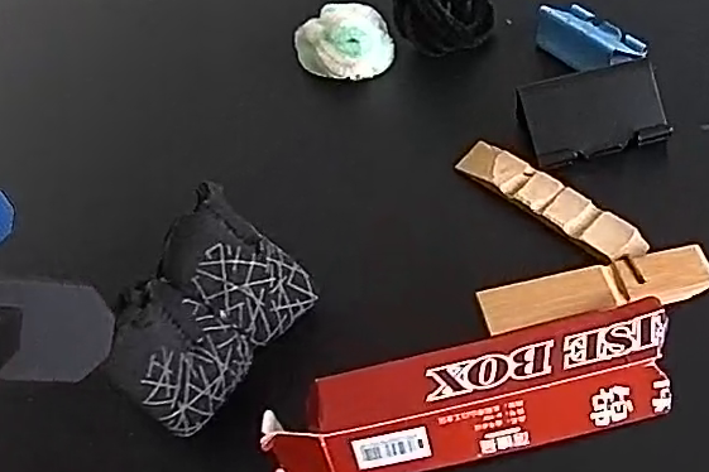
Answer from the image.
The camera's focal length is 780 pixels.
Question: Suppose I mirror this picture across its horizontal axis. Would the blue clip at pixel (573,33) then appear on the left or right?
Answer: Right

Question: Suppose someone pokes the red carton box at pixel (559,380) so it slides right in the picture; does it go away from the centre or toward the centre of the frame?
Answer: Away from the centre

Question: Compared with the left side of the image, does the right side show more or less of the blue clip?
Answer: More

